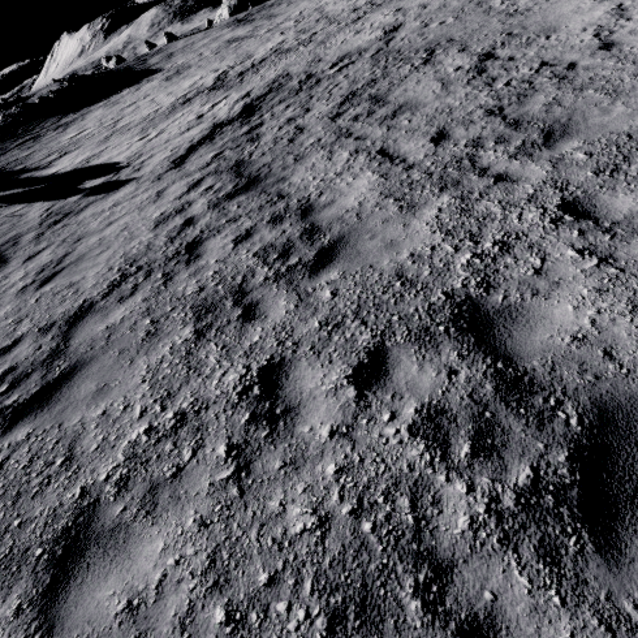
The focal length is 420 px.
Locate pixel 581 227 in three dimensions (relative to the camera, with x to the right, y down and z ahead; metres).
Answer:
(2.95, -1.03, 4.84)

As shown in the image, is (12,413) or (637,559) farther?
(12,413)

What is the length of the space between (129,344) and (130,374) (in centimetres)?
68

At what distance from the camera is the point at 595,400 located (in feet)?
10.6

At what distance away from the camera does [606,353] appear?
3522 mm

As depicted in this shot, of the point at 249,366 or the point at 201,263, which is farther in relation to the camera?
the point at 201,263

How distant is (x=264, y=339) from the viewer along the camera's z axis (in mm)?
4813

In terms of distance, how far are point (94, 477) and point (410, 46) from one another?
15.6 meters

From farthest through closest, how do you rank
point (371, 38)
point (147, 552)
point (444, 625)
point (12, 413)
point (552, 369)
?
1. point (371, 38)
2. point (12, 413)
3. point (552, 369)
4. point (147, 552)
5. point (444, 625)

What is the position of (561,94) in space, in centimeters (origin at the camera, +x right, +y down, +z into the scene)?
(431, -398, 773)

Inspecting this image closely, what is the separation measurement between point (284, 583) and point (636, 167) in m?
6.18

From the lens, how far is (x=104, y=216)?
10.4 m

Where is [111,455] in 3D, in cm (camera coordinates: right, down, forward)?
(-206, 135, 400)

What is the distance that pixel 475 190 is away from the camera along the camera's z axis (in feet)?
20.2

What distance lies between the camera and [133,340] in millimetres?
5548

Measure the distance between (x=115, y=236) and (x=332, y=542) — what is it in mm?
8397

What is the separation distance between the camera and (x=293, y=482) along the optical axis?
10.7 ft

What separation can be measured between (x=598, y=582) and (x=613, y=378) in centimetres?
161

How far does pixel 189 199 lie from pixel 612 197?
795cm

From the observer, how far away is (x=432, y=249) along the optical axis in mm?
5372

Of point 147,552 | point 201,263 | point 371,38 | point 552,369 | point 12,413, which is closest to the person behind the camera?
point 147,552

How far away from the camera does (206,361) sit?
4.77 meters

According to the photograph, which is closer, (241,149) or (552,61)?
(552,61)
